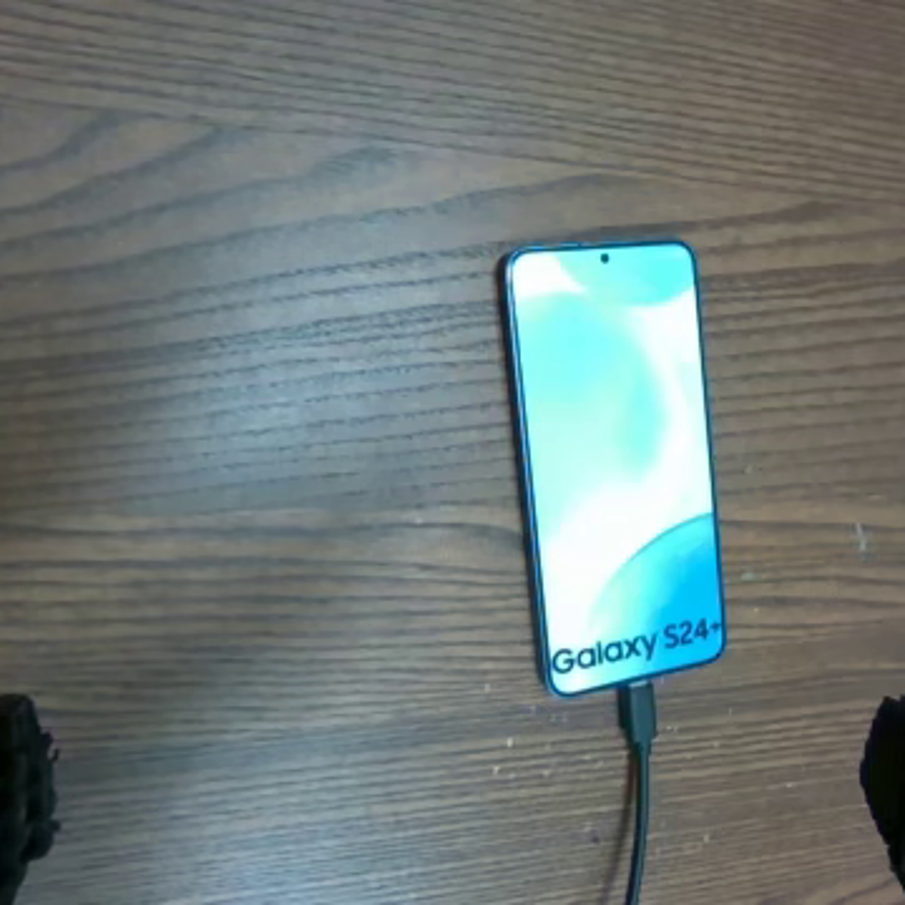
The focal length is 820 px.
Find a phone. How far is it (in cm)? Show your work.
Pixel: (604, 325)
Edges: (595, 244), (638, 676)
Size in the image = √((638 - 595)² + (676 - 244)²) = 434 px
True size ≈ 15.5 cm
Distance from the camera = focal length · true size / size in the image = 820 · 15.5 / 434 = 29.3 cm
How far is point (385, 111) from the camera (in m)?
0.27
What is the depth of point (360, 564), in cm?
27.1
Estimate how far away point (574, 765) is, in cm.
30.0
